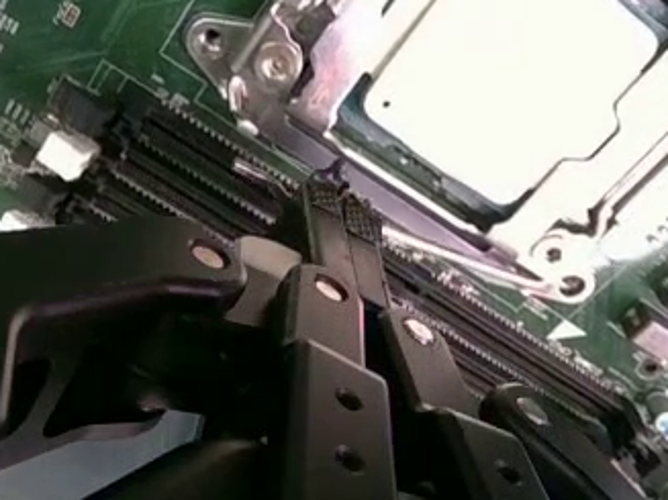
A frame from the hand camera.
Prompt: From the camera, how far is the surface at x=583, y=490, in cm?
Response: 10.6 cm

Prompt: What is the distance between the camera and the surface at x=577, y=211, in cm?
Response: 16.8 cm

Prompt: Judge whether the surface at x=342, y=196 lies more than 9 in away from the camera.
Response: No

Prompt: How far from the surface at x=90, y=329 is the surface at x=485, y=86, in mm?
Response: 91 mm

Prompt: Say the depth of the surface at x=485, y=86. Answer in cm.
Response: 15.3 cm

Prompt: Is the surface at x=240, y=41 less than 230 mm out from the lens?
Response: Yes

